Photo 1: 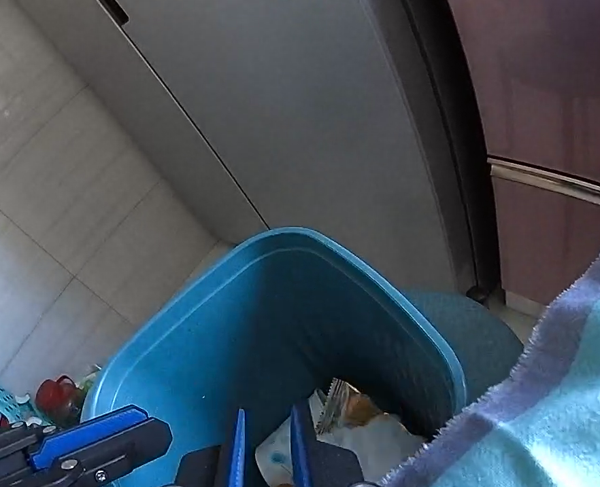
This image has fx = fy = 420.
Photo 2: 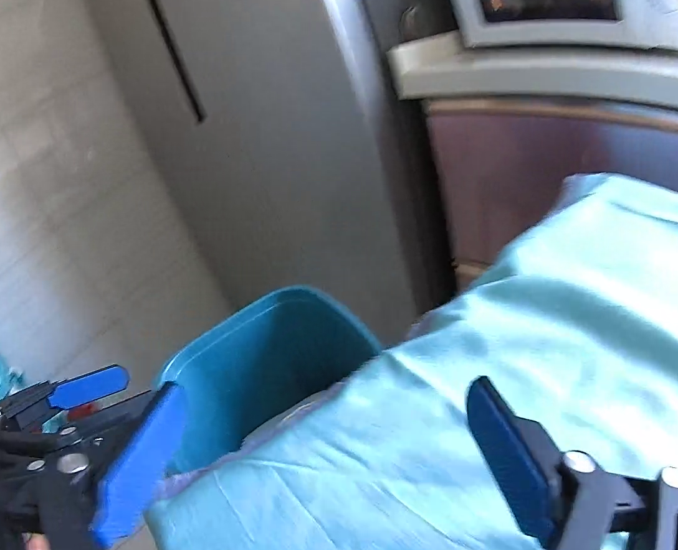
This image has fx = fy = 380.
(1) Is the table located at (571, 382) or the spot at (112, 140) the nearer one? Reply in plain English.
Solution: Of the table located at (571, 382) and the spot at (112, 140), the camera is closer to the table located at (571, 382).
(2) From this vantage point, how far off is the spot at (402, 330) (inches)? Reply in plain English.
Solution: Relative to the camera, the spot at (402, 330) sits at a depth of 33.2 inches.
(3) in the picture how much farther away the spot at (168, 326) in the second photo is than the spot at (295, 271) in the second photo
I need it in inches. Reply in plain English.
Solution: The depth of the spot at (168, 326) in the second photo minus the depth of the spot at (295, 271) in the second photo comes out to 14.2 inches.
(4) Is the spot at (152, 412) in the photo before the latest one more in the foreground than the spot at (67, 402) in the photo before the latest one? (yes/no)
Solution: yes
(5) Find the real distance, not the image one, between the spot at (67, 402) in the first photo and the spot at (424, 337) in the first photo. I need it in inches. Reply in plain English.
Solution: The straight-line distance between the spot at (67, 402) in the first photo and the spot at (424, 337) in the first photo is 49.1 inches.
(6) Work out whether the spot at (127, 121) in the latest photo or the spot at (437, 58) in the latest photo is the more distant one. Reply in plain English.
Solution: Out of the spot at (127, 121) in the latest photo and the spot at (437, 58) in the latest photo, the one further from the camera is the spot at (127, 121) in the latest photo.
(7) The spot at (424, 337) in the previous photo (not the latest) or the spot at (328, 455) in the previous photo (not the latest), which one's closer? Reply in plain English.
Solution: Of the spot at (328, 455) in the previous photo (not the latest) and the spot at (424, 337) in the previous photo (not the latest), the shallower in depth is the spot at (328, 455) in the previous photo (not the latest).
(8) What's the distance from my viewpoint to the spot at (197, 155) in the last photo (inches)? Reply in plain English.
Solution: The z-distance from the camera to the spot at (197, 155) in the last photo is 37.9 inches.
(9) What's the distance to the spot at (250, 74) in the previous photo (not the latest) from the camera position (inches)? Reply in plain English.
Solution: The distance between the lens and the spot at (250, 74) in the previous photo (not the latest) is 24.3 inches.
